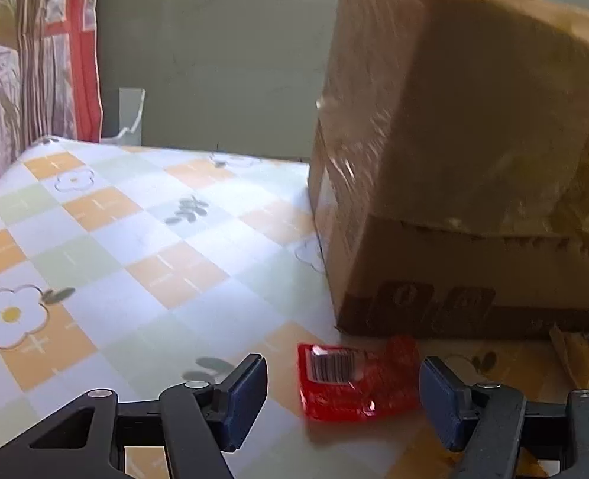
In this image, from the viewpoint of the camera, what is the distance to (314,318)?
11.52 inches

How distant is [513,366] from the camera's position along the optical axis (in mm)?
277

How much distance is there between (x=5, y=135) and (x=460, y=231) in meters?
0.484

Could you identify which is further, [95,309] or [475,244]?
[95,309]

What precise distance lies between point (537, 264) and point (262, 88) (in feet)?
4.129

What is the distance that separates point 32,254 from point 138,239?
8.7cm

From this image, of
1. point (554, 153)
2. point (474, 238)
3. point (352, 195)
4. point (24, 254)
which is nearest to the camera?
point (554, 153)

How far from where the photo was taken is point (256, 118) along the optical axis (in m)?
1.431

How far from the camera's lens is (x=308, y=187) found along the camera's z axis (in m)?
0.422

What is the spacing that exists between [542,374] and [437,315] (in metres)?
0.098

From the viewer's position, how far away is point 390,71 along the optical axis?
0.655 ft

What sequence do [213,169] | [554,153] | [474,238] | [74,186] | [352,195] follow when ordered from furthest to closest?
1. [213,169]
2. [74,186]
3. [352,195]
4. [474,238]
5. [554,153]

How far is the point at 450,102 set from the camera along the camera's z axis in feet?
0.614

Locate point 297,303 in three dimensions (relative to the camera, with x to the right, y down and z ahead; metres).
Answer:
(0.002, 0.044, 0.303)

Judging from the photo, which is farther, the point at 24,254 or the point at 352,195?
the point at 24,254

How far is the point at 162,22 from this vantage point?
1.187 m

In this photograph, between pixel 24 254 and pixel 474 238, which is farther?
pixel 24 254

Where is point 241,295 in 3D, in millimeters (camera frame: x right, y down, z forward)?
(-36, 38, 301)

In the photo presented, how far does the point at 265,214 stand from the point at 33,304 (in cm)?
20.6

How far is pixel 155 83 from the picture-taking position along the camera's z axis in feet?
4.262

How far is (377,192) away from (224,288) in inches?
5.35

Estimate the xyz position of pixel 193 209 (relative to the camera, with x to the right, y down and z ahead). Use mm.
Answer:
(-87, -26, 376)

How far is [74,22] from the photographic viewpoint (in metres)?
0.529
